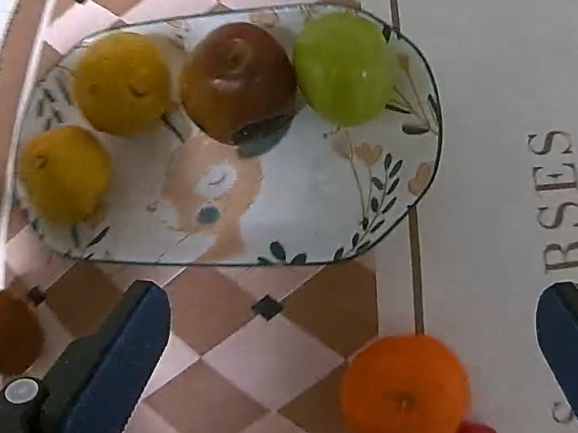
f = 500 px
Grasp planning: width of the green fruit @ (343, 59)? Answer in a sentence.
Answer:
I'd say 5.1 centimeters.
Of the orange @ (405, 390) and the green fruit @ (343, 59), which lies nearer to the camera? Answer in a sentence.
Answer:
That would be the orange.
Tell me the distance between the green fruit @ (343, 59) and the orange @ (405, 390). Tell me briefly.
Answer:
Straight line: 16.5 centimeters.
